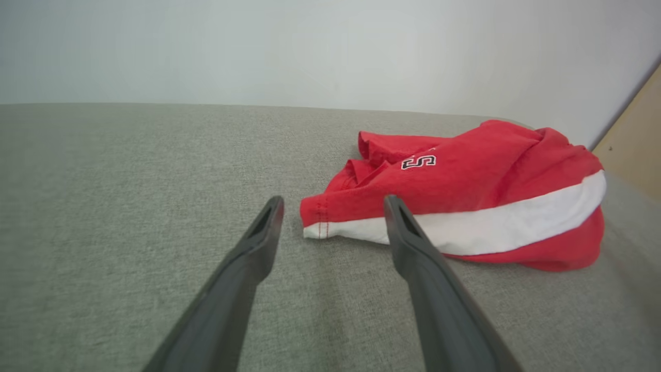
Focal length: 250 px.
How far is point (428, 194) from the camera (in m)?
0.18
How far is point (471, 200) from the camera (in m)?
0.18
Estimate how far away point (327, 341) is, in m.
0.13
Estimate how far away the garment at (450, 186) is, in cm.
19.7
